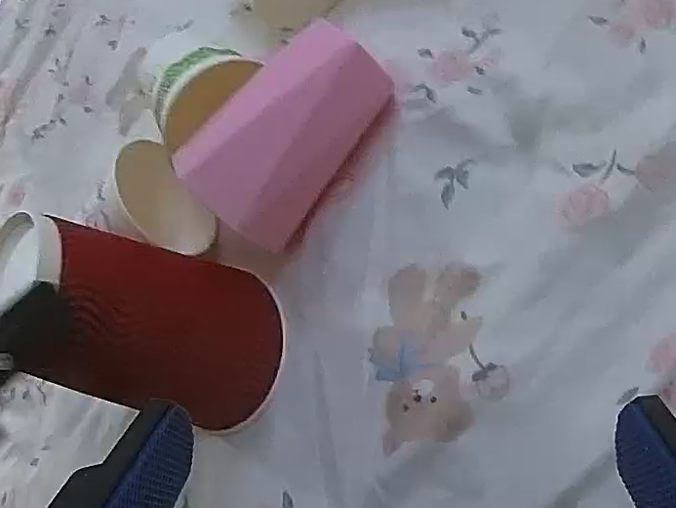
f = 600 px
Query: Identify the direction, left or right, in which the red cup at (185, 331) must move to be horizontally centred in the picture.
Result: right
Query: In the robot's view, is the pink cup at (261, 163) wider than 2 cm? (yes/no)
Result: yes
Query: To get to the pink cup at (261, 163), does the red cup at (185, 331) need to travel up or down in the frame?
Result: up
